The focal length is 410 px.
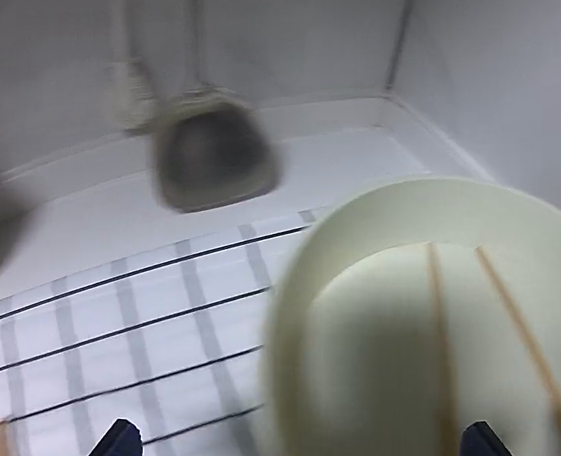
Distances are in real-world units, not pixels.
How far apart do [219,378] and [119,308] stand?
0.085 m

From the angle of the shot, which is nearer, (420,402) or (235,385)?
(420,402)

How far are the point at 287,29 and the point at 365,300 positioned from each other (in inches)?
10.29

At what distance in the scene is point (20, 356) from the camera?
0.746ft

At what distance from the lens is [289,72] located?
0.386m

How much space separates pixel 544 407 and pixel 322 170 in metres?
0.283

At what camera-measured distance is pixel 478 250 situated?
0.287 meters

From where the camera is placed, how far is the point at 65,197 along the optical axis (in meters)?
0.352

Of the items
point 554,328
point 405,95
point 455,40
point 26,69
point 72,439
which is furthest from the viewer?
point 405,95

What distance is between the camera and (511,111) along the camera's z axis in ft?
0.989

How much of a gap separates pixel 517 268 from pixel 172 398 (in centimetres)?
26.9

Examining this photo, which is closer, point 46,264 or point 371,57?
point 46,264

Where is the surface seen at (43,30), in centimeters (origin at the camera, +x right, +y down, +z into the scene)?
(-18.6, -16.8, 25.7)

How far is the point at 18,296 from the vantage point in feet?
0.814

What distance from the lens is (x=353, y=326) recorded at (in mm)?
237

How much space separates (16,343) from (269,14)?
335mm

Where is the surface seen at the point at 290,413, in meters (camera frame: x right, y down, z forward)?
(0.005, 0.097, 0.197)

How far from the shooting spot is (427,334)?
23.5 cm

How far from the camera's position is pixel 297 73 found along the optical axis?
39.0 cm

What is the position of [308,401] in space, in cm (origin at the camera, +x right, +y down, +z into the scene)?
(1.5, 9.2, 20.3)

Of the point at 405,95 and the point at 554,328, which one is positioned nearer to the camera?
the point at 554,328

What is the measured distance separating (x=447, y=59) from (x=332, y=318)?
0.284 meters

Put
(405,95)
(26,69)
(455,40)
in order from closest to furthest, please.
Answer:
(26,69), (455,40), (405,95)
